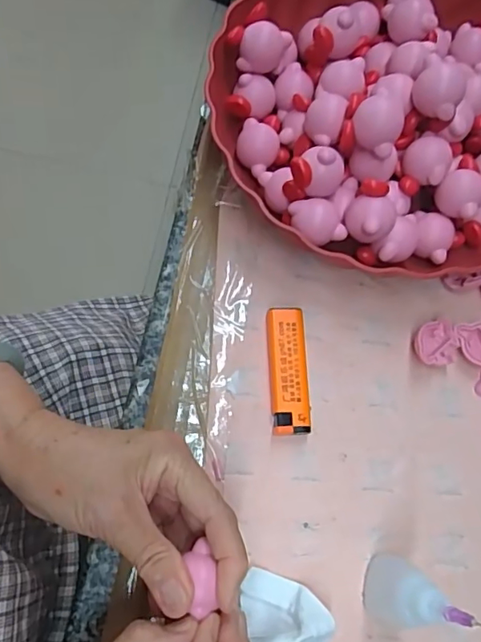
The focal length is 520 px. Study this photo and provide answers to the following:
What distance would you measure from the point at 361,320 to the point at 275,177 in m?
0.111

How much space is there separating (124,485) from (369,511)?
0.528 ft

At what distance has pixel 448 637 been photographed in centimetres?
29.7

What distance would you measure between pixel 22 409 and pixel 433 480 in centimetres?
24.9

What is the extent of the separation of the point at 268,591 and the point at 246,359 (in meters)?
0.141

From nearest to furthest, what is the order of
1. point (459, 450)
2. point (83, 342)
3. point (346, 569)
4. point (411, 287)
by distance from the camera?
point (346, 569), point (459, 450), point (411, 287), point (83, 342)

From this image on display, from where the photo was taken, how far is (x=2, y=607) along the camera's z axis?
221 millimetres

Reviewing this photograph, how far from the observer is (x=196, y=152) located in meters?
0.393

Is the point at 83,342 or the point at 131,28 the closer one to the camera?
the point at 83,342

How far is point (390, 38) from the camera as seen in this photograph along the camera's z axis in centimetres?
40.1

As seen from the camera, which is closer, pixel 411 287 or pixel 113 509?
pixel 113 509

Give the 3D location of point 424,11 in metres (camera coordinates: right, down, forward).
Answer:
(0.123, -0.207, 0.382)

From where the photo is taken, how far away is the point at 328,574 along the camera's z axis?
0.985 feet

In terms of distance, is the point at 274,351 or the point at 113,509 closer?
the point at 113,509

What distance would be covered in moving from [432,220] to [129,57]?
1.775m

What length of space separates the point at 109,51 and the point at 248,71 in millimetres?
1689

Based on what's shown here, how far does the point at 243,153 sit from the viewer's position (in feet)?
1.204

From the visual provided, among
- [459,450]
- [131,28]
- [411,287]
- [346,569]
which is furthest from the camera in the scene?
[131,28]

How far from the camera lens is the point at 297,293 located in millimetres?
357

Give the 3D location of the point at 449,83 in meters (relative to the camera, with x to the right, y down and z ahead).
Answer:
(0.124, -0.140, 0.336)

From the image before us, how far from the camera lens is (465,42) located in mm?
416

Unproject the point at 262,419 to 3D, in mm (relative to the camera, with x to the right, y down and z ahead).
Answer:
(13, 63, 325)

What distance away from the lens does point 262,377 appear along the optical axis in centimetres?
33.7
